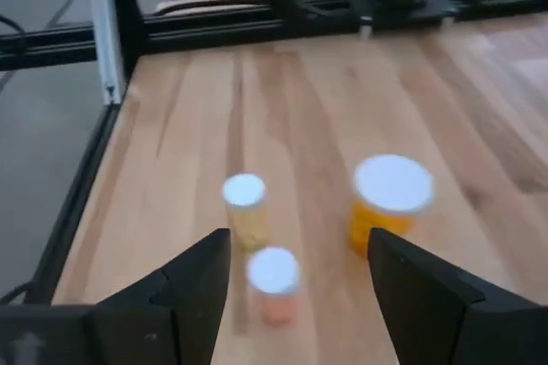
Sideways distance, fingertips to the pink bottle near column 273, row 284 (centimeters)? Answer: 0.5cm to the left
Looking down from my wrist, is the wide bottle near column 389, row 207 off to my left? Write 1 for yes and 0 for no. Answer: 0
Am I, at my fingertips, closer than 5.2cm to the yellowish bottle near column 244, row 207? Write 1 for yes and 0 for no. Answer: 0
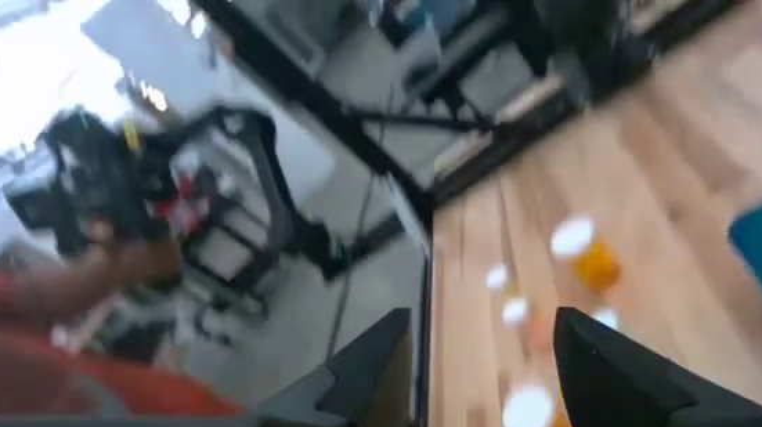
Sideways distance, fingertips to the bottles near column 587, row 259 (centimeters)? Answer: 13.2cm to the right
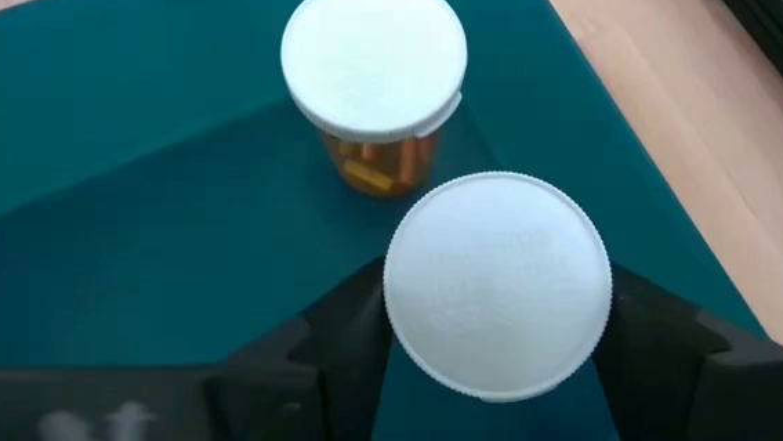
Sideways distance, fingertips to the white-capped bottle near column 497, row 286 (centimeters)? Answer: 0.2cm to the right
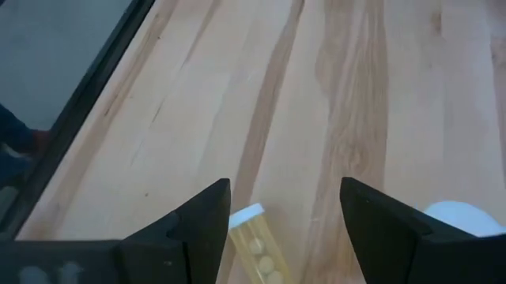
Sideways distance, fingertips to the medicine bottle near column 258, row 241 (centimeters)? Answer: 1.0cm to the left
